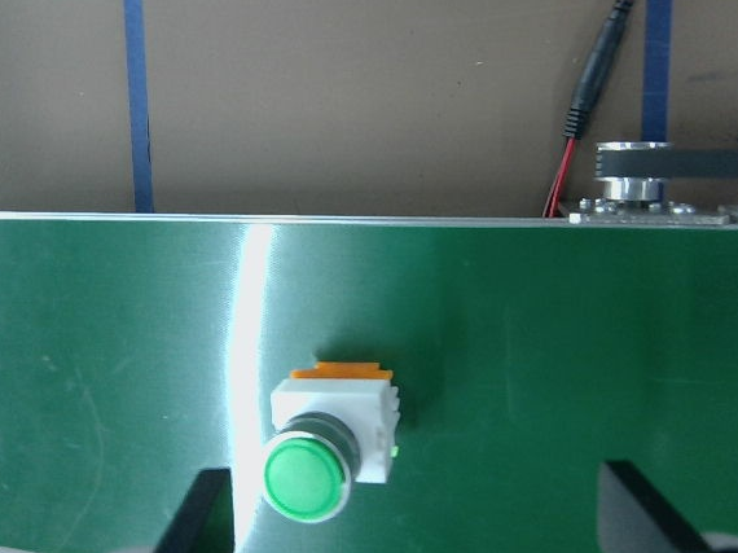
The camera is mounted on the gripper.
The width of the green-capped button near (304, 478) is 0.03 m.
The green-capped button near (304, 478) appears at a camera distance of 0.19 m.
